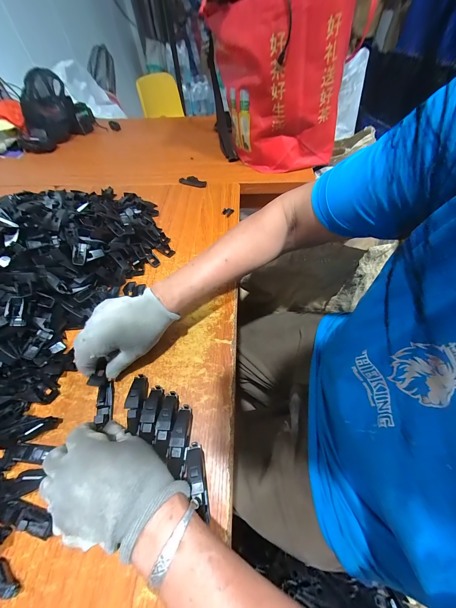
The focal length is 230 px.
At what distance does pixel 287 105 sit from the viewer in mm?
520

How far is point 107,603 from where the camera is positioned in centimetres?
21.1

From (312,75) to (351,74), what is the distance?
22.37 inches

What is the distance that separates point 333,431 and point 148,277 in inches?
15.53

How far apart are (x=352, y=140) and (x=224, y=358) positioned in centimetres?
92.9

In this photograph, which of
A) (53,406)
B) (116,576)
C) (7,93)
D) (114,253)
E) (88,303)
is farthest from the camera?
(7,93)

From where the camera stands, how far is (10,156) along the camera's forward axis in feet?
2.43

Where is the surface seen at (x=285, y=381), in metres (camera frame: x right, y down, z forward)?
(0.112, 0.151, 0.444)

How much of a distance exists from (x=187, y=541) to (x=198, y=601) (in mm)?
34

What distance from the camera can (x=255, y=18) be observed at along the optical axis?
0.46 m

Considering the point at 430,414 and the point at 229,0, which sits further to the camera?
the point at 229,0

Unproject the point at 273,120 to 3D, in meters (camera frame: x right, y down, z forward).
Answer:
(0.108, -0.439, 0.543)

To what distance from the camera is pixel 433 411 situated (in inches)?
7.79

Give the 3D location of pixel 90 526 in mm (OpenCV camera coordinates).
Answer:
(-117, 190, 194)

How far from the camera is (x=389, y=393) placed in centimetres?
23.7

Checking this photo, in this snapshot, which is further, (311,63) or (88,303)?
(311,63)

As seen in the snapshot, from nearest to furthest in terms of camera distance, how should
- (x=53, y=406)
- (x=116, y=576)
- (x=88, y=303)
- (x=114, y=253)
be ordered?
(x=116, y=576) → (x=53, y=406) → (x=88, y=303) → (x=114, y=253)

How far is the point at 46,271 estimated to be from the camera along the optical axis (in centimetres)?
34.8

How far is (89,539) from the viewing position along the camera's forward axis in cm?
19.3

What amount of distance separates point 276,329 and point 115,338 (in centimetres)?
32.8

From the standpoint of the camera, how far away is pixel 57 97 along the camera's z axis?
809 mm

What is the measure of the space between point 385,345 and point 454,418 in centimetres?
7.5

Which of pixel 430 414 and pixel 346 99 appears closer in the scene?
pixel 430 414
